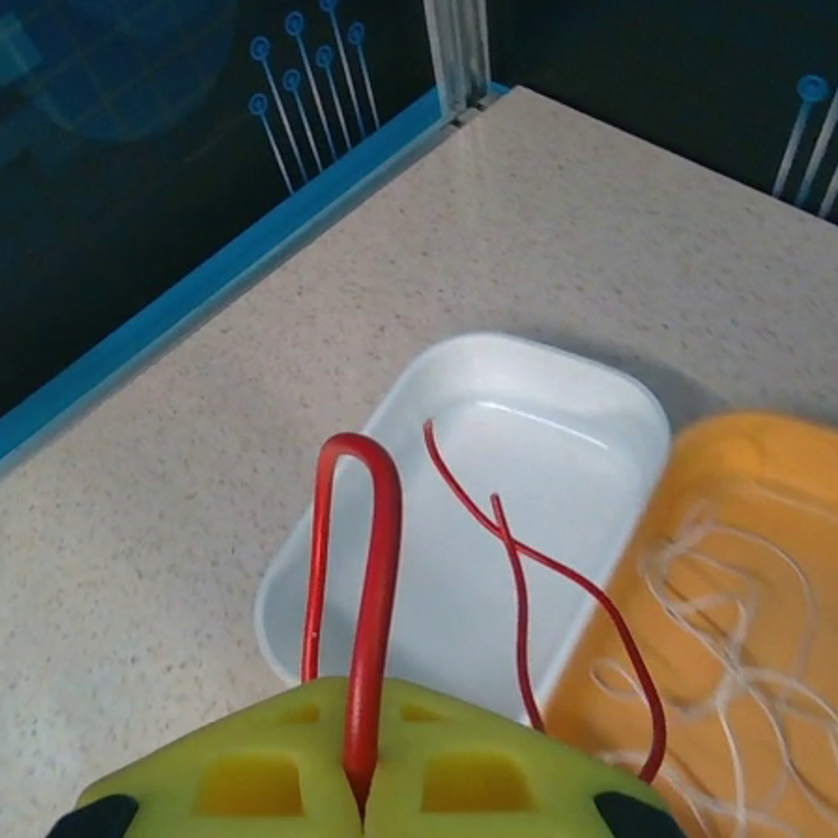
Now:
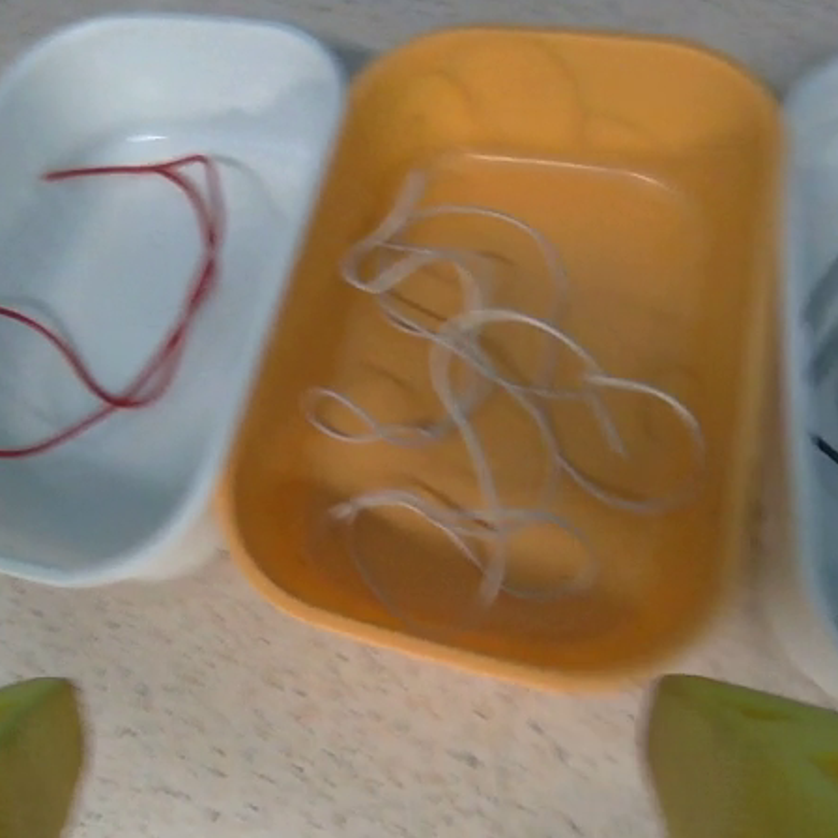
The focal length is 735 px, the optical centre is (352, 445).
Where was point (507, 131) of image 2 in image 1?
[788, 481]
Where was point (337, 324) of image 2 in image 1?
[623, 602]
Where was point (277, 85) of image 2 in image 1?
[610, 406]
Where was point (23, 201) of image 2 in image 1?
[399, 442]
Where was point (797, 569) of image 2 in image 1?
out of view
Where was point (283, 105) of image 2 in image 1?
[609, 418]
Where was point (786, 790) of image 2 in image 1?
on the gripper
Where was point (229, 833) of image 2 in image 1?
out of view
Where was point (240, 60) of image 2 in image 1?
[586, 384]
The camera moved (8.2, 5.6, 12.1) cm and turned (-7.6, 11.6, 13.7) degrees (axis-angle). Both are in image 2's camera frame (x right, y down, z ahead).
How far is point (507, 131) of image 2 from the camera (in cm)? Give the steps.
Match in image 1: (788, 481)
Lens distortion: small
With the camera's turn undone = (788, 481) rotated by (7.6, -11.6, -13.7) degrees = (596, 306)
Shift in y = 306 − 131 = 175 px
Pixels from centre = 306 − 445 = -139 px
Depth = (focal length × move down − pixels from centre × move ahead) ÷ shift = (735 × 5.6 − (-139) × 12.1) ÷ 175 = (4116 − (-1681.9)) ÷ 175 = 5797.9 ÷ 175 = 33.1 cm
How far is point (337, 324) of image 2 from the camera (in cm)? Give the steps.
Match in image 1: (623, 602)
Lens distortion: small
With the camera's turn undone = (623, 602) rotated by (7.6, -11.6, -13.7) degrees = (478, 451)
Shift in x = 478 − 337 = 141 px
Pixels from centre = 478 − 352 = 126 px
Depth = (focal length × move right − pixels from centre × move ahead) ÷ shift = (735 × 8.2 − 126 × 12.1) ÷ 141 = (6027 − 1524.6) ÷ 141 = 4502.4 ÷ 141 = 31.9 cm
